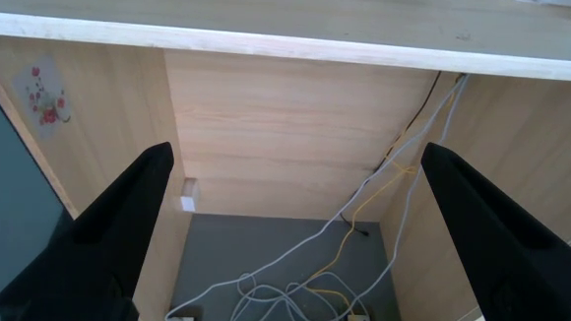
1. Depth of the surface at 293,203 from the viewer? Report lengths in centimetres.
The camera is 121.9 cm from the surface at 293,203.
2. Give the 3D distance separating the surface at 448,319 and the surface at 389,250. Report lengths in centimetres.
The distance is about 35.5 cm.
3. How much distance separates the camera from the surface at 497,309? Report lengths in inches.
Maybe 3.4 in.
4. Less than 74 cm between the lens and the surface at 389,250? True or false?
false
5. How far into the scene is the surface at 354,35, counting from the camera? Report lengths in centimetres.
About 26.1 cm.
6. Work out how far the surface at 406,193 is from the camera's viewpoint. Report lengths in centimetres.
108.4 cm from the camera.
